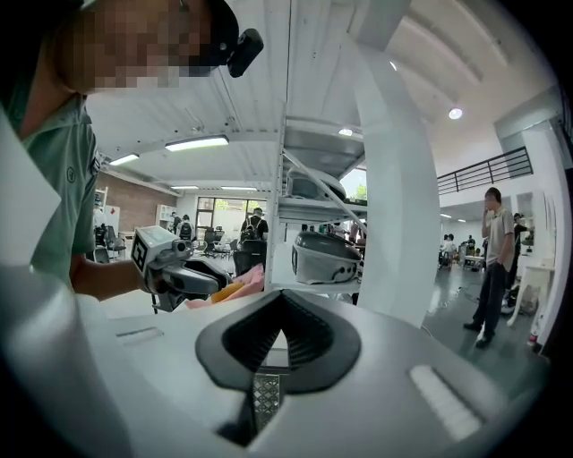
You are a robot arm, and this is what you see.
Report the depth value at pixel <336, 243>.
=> 2.3 ft
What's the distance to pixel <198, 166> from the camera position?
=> 11.0 ft
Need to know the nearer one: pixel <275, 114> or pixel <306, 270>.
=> pixel <306, 270>
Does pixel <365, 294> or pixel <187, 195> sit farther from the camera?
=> pixel <187, 195>
